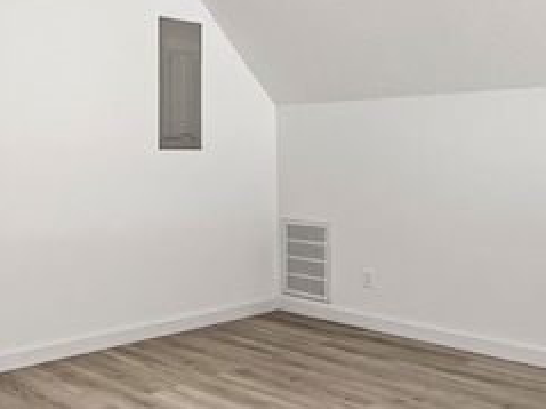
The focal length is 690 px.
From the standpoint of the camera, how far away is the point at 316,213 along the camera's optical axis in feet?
18.1

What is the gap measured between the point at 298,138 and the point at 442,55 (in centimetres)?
140

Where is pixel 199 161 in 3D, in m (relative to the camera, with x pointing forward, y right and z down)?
(5.13, -0.57, -0.33)

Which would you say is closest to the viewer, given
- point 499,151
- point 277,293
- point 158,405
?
point 158,405

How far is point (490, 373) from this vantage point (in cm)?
434

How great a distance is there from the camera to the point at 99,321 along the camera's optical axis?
446 cm

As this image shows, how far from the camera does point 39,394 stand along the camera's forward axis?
355 centimetres

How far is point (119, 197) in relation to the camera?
456cm

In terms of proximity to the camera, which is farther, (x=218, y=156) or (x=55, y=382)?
(x=218, y=156)

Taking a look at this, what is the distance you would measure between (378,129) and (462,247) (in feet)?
3.29

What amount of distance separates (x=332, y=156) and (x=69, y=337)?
2.40 m

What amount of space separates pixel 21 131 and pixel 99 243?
94 cm

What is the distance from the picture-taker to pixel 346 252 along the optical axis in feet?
17.7

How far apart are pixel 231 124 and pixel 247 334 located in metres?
1.60

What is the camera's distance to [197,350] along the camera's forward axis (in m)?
4.53

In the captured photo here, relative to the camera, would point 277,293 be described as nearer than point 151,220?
No

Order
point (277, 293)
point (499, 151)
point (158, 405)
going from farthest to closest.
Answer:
point (277, 293) → point (499, 151) → point (158, 405)

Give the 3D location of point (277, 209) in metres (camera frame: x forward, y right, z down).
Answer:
(5.75, 0.00, 0.03)

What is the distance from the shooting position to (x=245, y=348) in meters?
4.64

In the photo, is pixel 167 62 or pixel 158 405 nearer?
pixel 158 405

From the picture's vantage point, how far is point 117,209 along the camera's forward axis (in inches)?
179

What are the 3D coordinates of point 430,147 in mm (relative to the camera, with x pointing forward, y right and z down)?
(4944, 1026, -400)

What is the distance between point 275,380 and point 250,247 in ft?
5.55
